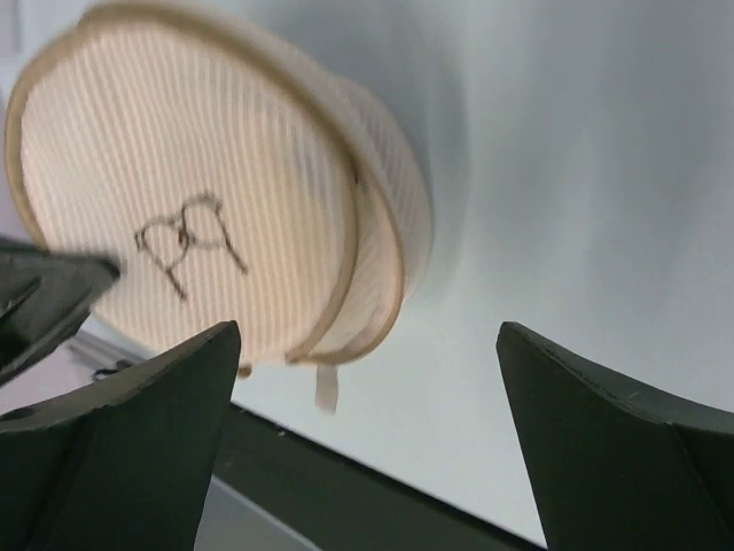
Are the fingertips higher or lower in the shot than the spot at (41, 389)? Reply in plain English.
The fingertips are higher in the shot.

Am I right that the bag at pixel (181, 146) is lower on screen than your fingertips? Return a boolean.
False.

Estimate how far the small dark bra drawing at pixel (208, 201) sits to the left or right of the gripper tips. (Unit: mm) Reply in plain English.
The side-to-side move that centers the gripper on the small dark bra drawing at pixel (208, 201) is 66 millimeters to the left.

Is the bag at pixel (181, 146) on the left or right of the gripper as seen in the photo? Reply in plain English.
Relative to my fingers, the bag at pixel (181, 146) is on my left.

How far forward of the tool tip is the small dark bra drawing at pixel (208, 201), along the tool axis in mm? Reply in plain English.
Projected onto the approach axis, the distance from the fingertips to the small dark bra drawing at pixel (208, 201) comes to 63 millimeters.

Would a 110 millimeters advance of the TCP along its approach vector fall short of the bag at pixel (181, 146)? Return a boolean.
False

